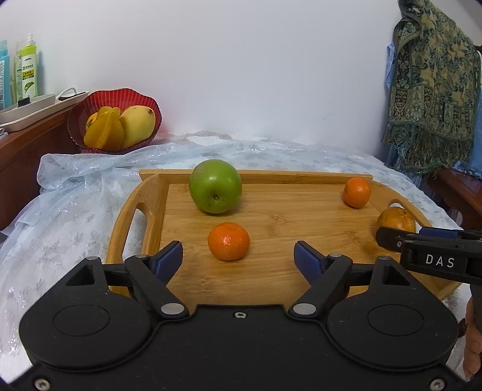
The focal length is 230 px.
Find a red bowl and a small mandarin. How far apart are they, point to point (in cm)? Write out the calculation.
Red bowl: at (111, 97), depth ≈ 45.7 cm
Small mandarin: at (228, 241), depth ≈ 18.4 cm
Offset in the image plane ≈ 41.0 cm
Depth offset = 45.7 - 18.4 = 27.3 cm
Distance = √(offset in the image plane² + depth offset²) = √(41.0² + 27.3²) = 49.3 cm
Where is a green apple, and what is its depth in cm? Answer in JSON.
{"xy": [215, 186], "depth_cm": 22.7}
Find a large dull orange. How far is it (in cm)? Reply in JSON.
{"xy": [396, 219], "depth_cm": 20.6}
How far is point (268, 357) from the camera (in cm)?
4.2
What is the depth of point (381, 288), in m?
0.062
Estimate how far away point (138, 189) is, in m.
0.227
